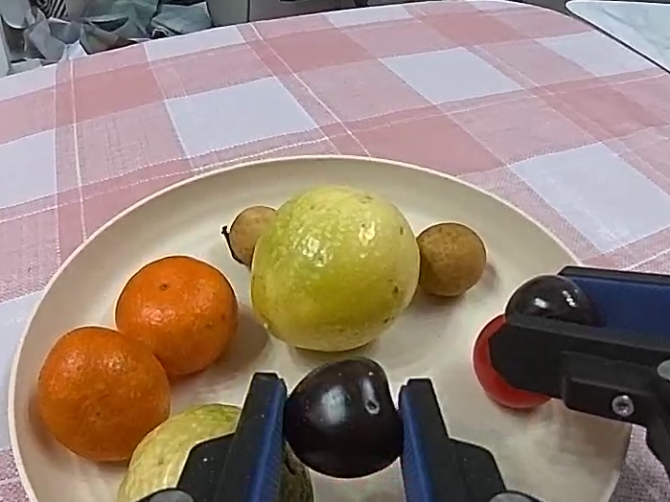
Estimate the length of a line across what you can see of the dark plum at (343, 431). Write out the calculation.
Real span ≈ 2.6 cm
Edge pixels: (323, 365), (358, 477)
Span in the image = √((358 - 323)² + (477 - 365)²) = 117 px
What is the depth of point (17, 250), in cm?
27.6
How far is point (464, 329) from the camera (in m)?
0.234
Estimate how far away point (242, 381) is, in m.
0.215
